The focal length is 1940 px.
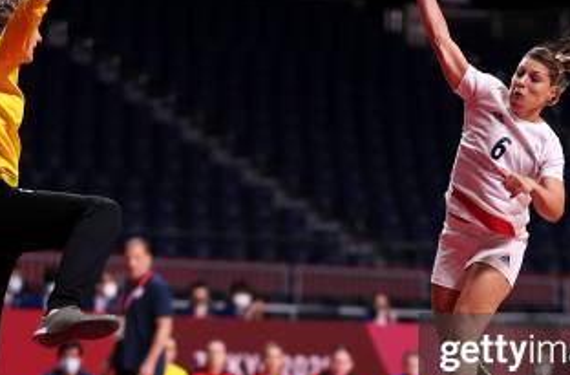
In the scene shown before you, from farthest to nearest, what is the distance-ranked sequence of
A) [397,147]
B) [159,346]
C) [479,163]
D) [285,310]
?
1. [397,147]
2. [285,310]
3. [159,346]
4. [479,163]

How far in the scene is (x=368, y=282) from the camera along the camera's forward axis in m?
24.4

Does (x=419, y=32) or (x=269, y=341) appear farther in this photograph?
(x=419, y=32)

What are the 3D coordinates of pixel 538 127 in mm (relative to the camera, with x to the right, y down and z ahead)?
(1102, -263, 8431)

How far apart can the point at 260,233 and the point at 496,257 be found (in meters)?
18.6

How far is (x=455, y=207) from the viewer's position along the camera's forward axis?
27.9 ft

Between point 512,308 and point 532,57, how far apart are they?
16122mm

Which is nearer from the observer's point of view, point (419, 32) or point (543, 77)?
point (543, 77)

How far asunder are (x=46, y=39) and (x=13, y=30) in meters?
23.6

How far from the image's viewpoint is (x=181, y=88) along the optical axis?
31.0m

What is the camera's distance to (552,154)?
8.33 metres

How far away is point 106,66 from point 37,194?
2352cm

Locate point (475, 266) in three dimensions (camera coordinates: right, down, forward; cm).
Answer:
(84, 34, 847)

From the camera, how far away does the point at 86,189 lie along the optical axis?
1009 inches

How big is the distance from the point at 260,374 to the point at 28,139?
9005 millimetres

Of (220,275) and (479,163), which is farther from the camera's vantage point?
(220,275)

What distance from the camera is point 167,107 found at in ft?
100

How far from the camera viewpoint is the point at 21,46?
7.69 meters

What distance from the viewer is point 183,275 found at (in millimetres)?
23378

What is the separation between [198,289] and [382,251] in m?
6.79

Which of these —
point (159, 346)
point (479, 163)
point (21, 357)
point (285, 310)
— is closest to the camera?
point (479, 163)

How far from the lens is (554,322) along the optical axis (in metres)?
22.3

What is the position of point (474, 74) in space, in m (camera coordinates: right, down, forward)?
(0.84, -0.50, 8.60)
